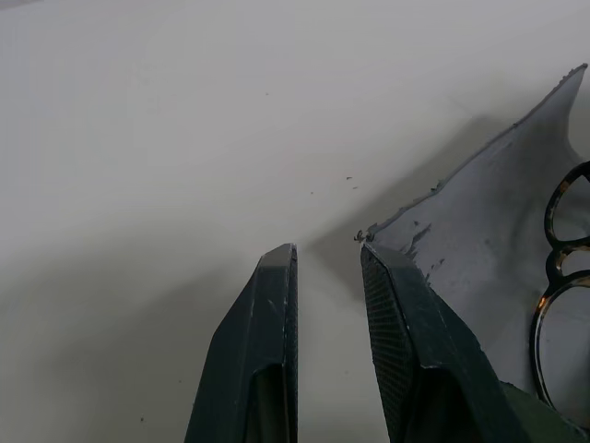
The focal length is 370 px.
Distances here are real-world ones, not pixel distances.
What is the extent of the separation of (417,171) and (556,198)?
60mm

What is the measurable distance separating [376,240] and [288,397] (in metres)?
0.076

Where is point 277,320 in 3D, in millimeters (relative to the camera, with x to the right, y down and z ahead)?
(-3, 18, 67)

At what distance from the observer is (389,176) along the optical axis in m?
0.177

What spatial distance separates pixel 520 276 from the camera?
145 millimetres

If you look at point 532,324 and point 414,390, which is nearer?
point 414,390

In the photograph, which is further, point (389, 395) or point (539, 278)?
point (539, 278)

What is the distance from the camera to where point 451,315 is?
0.223 feet

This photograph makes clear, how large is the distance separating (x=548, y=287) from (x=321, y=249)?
0.090 meters

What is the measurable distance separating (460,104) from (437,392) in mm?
199

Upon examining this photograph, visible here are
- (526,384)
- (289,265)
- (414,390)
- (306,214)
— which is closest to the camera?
(414,390)

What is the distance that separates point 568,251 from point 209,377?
15.1cm

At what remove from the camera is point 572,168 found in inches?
6.44

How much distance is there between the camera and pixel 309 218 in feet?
0.535

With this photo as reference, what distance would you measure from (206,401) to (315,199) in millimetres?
122

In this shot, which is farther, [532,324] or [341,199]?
[341,199]

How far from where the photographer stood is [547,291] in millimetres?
139

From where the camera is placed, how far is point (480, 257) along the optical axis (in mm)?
146

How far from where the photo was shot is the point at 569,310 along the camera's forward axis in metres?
0.136

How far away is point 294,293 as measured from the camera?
7.9 centimetres

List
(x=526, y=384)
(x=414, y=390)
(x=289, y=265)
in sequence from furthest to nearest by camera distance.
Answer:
(x=526, y=384)
(x=289, y=265)
(x=414, y=390)

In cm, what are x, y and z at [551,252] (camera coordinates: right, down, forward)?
(10.6, 1.2, 14.8)

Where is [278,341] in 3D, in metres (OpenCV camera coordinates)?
(-0.003, 0.021, 0.064)
